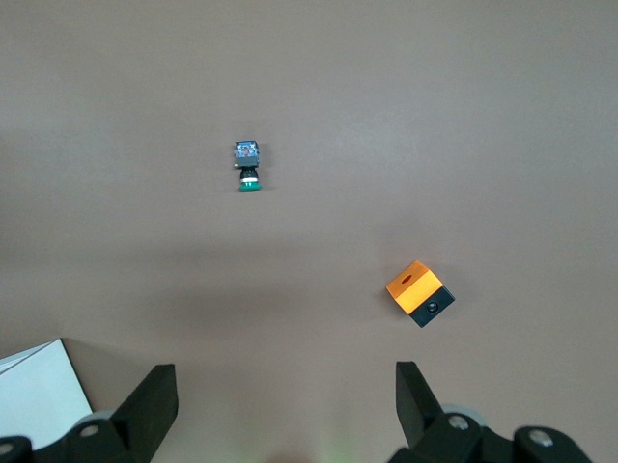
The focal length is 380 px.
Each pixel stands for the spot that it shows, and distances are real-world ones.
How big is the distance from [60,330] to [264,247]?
399mm

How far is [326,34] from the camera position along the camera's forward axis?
0.598 metres

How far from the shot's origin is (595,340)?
2.193 ft

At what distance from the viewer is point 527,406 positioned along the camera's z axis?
68.7 centimetres

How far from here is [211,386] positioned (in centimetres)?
68.1

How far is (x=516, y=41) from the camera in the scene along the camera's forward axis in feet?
1.965

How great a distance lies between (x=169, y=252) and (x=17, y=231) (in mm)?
264

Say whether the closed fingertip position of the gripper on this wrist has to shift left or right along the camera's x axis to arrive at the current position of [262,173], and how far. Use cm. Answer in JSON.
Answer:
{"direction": "left", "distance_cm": 7.2}

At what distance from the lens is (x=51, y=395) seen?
1.972 ft

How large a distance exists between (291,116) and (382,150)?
163mm

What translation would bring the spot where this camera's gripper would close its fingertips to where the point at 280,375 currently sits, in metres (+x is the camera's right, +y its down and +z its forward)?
(-0.045, 0.200, 0.515)

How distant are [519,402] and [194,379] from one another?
0.602 metres

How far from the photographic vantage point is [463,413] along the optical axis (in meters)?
0.110

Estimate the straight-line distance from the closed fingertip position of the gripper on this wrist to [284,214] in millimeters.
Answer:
485

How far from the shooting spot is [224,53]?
60.2cm

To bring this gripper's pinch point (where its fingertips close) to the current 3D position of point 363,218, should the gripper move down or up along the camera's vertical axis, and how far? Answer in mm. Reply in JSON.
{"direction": "up", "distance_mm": 85}

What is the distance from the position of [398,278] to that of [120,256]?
48.4 cm

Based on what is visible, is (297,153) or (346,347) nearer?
(297,153)

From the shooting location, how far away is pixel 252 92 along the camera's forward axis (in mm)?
611

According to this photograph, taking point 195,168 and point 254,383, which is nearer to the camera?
point 195,168

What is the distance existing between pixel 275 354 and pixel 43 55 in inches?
24.93

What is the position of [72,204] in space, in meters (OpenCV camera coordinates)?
(-0.408, -0.050, 0.634)

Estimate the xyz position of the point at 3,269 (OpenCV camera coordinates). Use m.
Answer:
(-0.540, 0.064, 0.649)

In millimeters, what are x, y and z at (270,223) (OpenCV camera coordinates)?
(-69, -17, 641)
